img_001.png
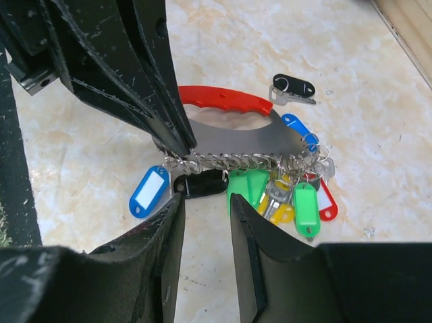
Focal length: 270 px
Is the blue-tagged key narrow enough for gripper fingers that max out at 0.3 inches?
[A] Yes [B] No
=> [B] No
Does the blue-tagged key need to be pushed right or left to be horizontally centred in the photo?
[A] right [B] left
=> [A] right
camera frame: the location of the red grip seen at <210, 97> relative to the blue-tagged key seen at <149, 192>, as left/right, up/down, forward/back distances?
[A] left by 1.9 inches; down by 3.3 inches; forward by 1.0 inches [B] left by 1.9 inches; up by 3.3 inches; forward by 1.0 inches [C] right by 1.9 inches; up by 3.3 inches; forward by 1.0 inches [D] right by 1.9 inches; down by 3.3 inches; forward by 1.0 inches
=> [C] right by 1.9 inches; up by 3.3 inches; forward by 1.0 inches
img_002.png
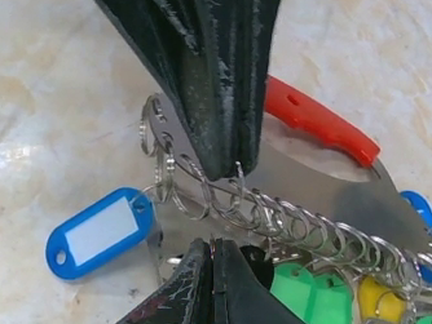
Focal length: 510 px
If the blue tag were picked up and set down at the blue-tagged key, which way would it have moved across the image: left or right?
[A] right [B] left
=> [B] left
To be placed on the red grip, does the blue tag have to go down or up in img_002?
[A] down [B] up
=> [B] up
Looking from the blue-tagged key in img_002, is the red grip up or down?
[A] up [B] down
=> [A] up
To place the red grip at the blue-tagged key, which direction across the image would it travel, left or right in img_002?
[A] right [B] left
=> [B] left
